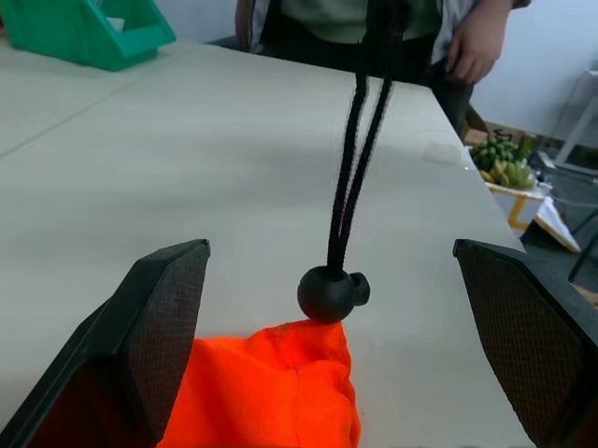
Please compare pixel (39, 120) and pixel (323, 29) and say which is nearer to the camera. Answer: pixel (39, 120)
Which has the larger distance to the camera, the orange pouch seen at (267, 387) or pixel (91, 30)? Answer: pixel (91, 30)
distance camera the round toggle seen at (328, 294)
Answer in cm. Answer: 10.2
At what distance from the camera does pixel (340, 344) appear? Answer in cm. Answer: 11.5
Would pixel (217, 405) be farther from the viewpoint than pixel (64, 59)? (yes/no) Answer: no
